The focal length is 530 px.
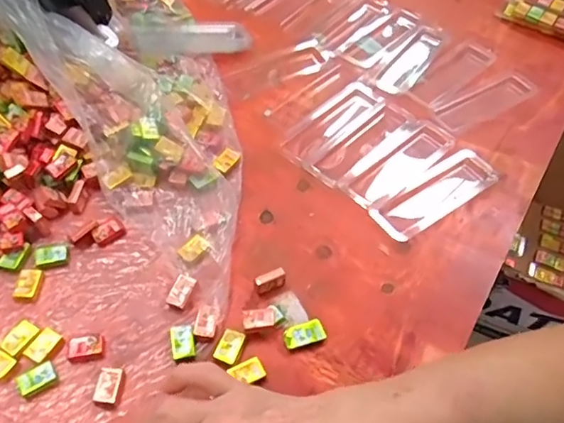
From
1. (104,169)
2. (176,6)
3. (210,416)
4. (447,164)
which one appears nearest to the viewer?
(210,416)

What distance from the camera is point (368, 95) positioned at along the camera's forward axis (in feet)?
1.91

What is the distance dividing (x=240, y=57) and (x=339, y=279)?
30.2 centimetres

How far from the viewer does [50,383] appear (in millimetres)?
386

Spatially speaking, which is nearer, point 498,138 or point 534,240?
point 498,138

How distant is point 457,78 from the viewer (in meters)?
0.65

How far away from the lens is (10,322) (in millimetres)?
414

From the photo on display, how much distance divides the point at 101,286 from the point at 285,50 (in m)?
0.35

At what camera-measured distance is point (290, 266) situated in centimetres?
46.3

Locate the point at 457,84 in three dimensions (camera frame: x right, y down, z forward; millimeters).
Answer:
(214, -155, 652)

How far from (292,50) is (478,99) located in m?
0.22

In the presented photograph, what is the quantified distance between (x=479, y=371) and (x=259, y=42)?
0.45 meters

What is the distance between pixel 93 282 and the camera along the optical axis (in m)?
0.44

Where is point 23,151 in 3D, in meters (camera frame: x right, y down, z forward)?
(-0.238, -0.055, 0.491)

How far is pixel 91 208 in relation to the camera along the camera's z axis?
484 mm

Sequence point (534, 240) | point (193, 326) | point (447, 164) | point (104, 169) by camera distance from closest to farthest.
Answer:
point (193, 326)
point (104, 169)
point (447, 164)
point (534, 240)

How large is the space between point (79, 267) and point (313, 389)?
0.22 meters

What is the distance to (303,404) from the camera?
0.33 meters

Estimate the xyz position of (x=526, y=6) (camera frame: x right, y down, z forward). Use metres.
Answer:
(0.315, -0.264, 0.686)

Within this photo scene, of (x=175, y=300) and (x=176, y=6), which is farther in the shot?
(x=176, y=6)

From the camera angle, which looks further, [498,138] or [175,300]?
[498,138]

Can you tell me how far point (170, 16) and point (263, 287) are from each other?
0.37 m

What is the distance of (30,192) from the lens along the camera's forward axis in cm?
47.3
